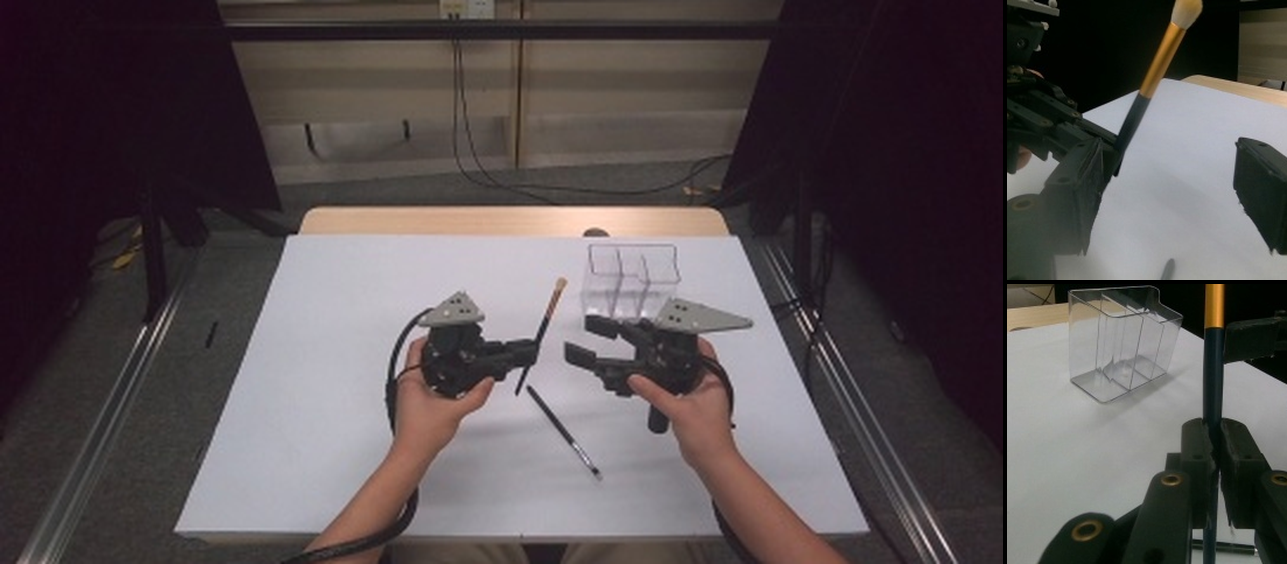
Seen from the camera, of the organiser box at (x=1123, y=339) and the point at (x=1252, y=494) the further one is the organiser box at (x=1123, y=339).
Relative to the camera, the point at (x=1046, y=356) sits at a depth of 0.34 m.
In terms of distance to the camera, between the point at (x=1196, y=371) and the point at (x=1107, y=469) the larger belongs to the point at (x=1196, y=371).
